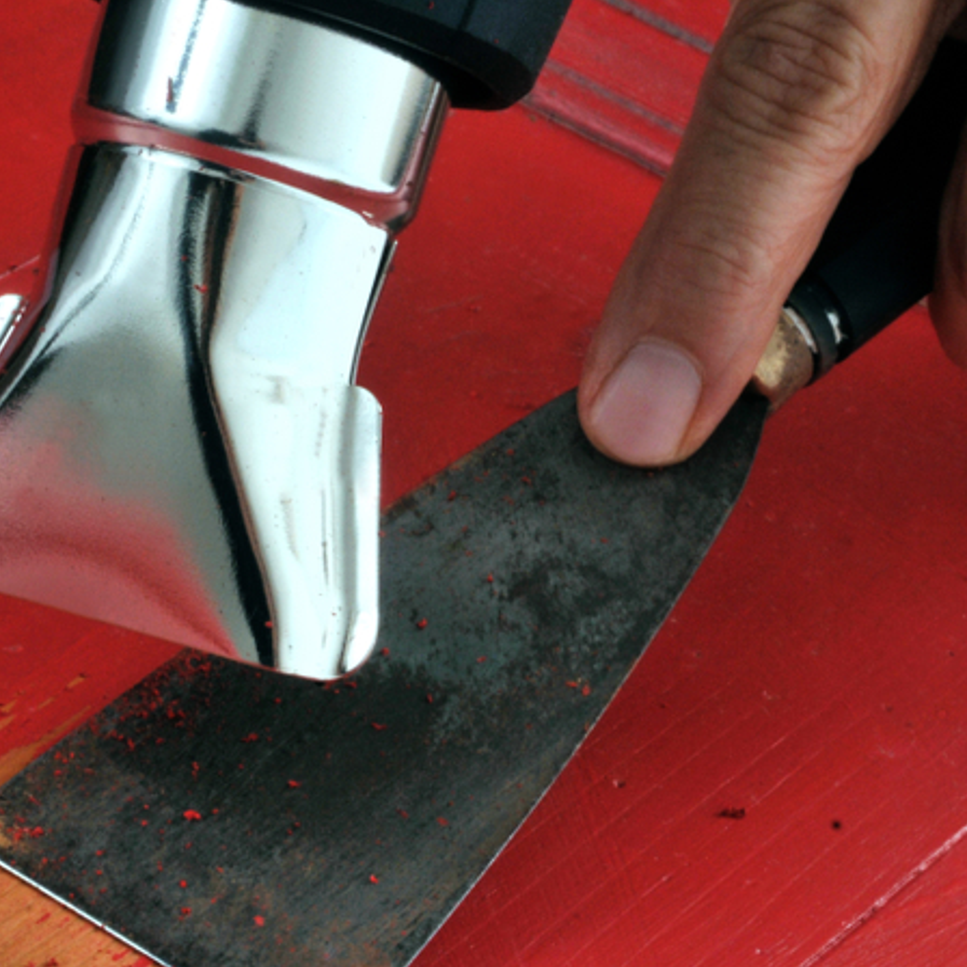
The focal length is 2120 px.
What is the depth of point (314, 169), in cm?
21.7
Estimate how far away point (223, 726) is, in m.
0.283
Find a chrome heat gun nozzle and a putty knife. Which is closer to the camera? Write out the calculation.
Chrome heat gun nozzle: pixel (186, 346), depth ≈ 22.3 cm
Putty knife: pixel (452, 674), depth ≈ 29.2 cm
Depths: 22.3 < 29.2
Closer: chrome heat gun nozzle
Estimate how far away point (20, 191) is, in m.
0.350
